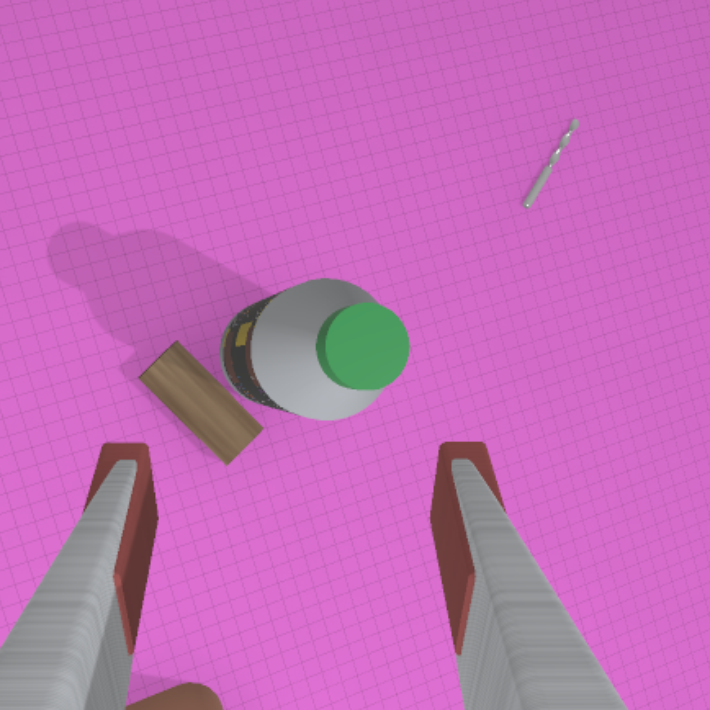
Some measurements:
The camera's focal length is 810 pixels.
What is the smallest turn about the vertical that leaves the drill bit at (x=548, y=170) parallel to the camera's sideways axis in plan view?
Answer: 58 degrees
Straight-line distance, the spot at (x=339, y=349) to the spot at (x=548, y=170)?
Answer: 10.5 in
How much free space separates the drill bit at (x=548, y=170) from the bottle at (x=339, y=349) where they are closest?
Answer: 5.7 in
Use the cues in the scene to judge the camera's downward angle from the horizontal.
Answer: 73 degrees
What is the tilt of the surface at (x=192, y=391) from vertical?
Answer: 90 degrees
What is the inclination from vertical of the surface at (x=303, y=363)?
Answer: 25 degrees
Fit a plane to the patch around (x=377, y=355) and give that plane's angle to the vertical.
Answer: 90 degrees
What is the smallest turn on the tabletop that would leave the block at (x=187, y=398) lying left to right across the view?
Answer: 45 degrees
